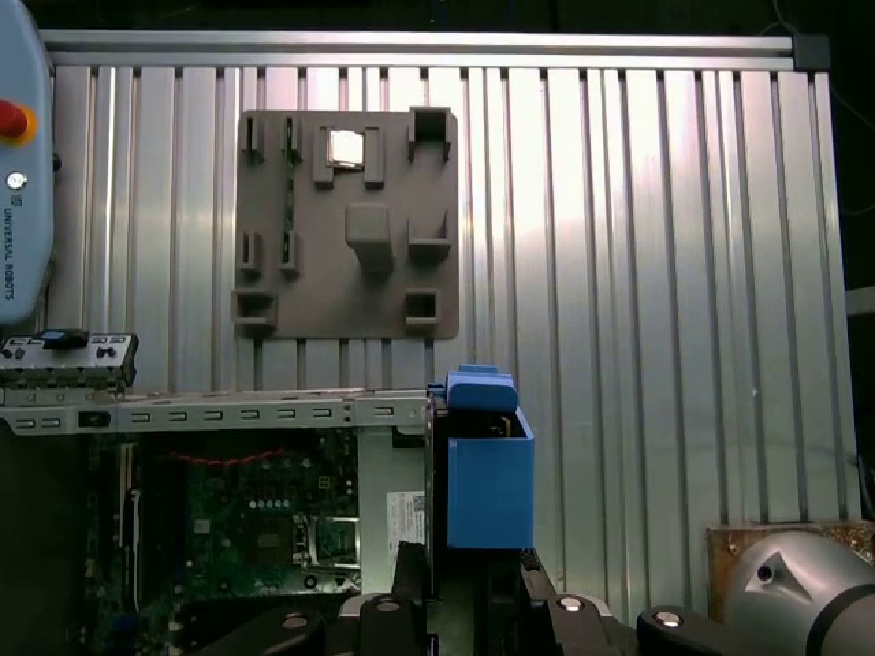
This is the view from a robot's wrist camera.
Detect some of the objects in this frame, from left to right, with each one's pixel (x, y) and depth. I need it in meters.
green circuit board: [178, 522]; 0.459 m
silver metal chip: [345, 146]; 0.504 m
gray metal bracket: [404, 412]; 0.334 m

